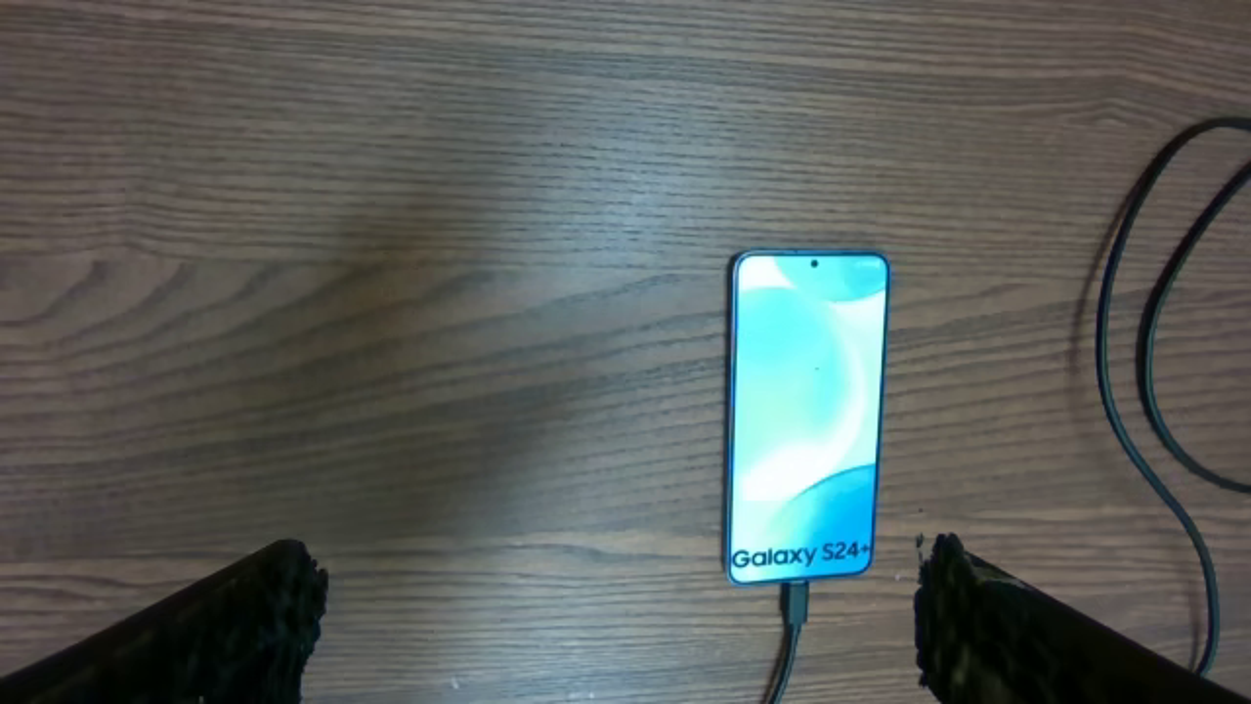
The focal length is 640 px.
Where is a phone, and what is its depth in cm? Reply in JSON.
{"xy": [810, 296], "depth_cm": 28.7}
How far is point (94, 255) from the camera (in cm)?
24.4
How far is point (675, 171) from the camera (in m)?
0.277
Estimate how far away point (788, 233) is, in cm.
29.0
